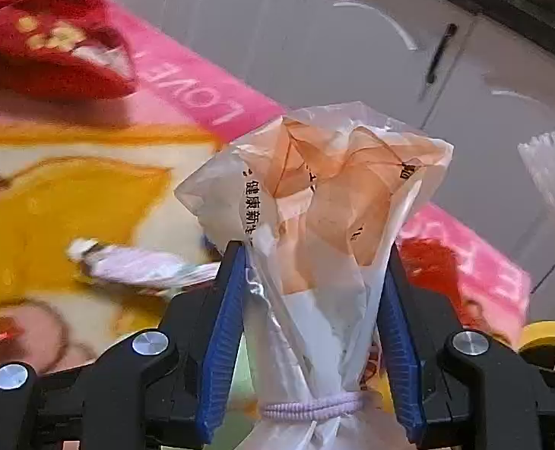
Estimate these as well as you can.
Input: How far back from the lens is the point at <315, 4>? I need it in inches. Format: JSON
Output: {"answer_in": 37.4}
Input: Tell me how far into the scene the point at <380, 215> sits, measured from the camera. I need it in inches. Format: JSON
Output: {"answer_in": 4.3}
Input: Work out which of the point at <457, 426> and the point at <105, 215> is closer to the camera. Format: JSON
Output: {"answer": "point at <457, 426>"}
